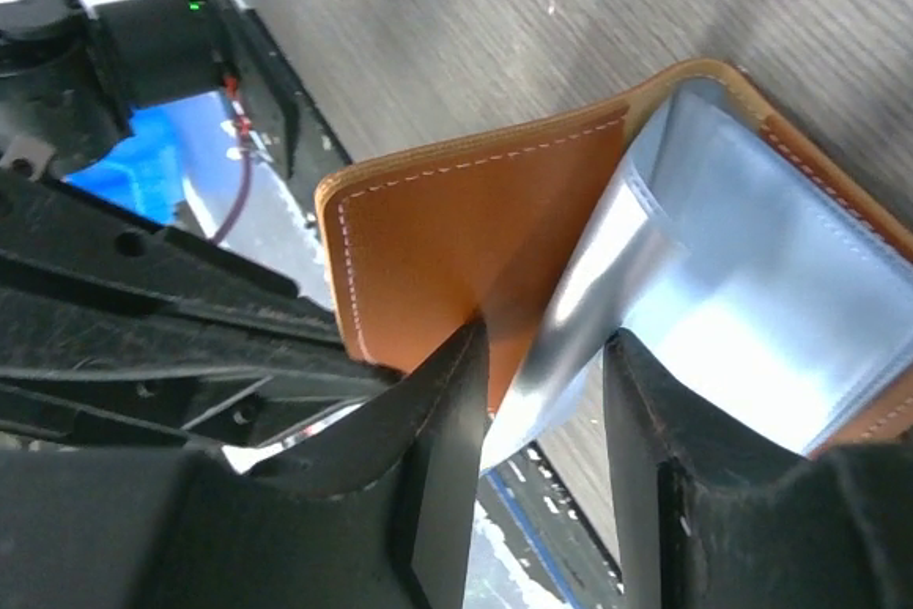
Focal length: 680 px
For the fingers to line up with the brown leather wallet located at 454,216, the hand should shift 1.5 cm to the left.
